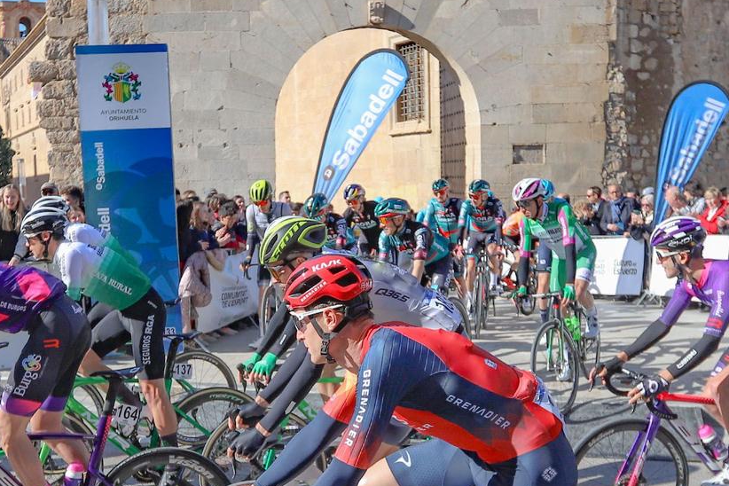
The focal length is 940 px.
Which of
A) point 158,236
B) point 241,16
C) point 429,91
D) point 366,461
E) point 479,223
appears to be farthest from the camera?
point 429,91

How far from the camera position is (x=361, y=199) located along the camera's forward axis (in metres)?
14.3

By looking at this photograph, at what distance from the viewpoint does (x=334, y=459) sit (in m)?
2.88

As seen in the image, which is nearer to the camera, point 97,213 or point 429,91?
point 97,213

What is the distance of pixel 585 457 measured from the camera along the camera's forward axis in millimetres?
5260

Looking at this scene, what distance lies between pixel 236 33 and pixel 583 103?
700cm

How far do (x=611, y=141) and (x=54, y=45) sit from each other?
11.2m

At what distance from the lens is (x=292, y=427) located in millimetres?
5927

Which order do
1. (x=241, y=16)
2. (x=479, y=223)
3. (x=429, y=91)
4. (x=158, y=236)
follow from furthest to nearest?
(x=429, y=91) → (x=241, y=16) → (x=479, y=223) → (x=158, y=236)

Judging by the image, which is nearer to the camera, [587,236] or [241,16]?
[587,236]

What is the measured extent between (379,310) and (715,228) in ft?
28.7

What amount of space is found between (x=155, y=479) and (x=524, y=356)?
651 cm

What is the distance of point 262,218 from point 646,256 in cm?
633

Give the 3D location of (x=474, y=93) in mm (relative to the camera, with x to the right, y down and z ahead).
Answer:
(2126, -2947, 18818)

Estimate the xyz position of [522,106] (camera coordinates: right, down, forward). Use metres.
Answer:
(3.09, -2.69, 18.90)

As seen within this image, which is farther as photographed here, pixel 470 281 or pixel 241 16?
pixel 241 16

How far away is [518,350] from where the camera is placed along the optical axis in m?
11.1

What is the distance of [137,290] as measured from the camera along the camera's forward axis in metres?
6.40

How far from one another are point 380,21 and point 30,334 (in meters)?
14.4

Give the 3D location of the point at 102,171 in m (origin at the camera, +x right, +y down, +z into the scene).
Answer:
(-2.93, -0.79, 10.30)

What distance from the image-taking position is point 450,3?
18484mm

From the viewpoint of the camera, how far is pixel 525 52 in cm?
1885

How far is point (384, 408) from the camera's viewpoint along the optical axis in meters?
2.87
